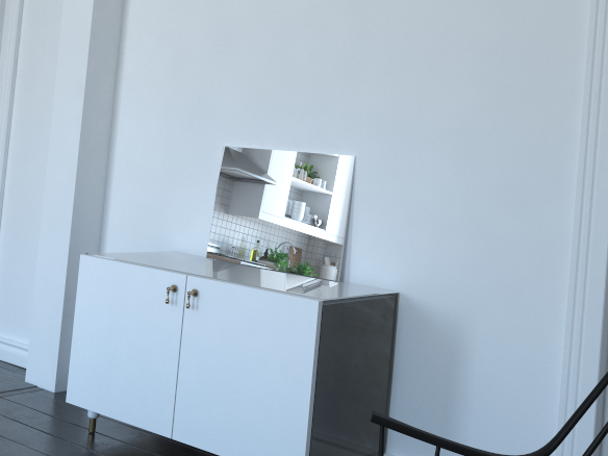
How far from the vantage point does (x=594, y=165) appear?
3.14 metres

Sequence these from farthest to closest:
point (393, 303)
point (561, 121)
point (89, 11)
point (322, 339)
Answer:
point (393, 303), point (322, 339), point (89, 11), point (561, 121)

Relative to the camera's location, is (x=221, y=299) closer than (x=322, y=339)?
Yes

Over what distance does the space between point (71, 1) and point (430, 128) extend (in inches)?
78.8

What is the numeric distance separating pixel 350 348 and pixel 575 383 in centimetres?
682

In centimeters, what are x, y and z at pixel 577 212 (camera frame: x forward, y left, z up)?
(317, -93, 6)

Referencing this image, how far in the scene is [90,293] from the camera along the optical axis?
3.78 metres

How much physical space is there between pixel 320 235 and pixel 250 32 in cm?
98

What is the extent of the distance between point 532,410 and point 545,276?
47cm

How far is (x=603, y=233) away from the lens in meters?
3.12

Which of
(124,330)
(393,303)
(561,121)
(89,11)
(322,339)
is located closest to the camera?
(561,121)

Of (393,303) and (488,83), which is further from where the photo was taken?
(393,303)

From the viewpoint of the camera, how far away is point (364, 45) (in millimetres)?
3678

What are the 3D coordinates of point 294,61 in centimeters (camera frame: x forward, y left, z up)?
(388, 4, 71)

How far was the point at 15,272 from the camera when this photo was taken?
4.93 meters

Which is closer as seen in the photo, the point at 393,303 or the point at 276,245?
the point at 276,245

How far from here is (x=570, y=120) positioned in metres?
3.21

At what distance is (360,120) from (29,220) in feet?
6.89

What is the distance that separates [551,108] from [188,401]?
169 cm

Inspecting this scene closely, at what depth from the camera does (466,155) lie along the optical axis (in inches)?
135

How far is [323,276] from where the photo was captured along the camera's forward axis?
3732 mm

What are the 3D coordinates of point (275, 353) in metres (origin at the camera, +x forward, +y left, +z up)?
(3.24, 0.10, -0.43)

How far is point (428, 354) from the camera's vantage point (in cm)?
353
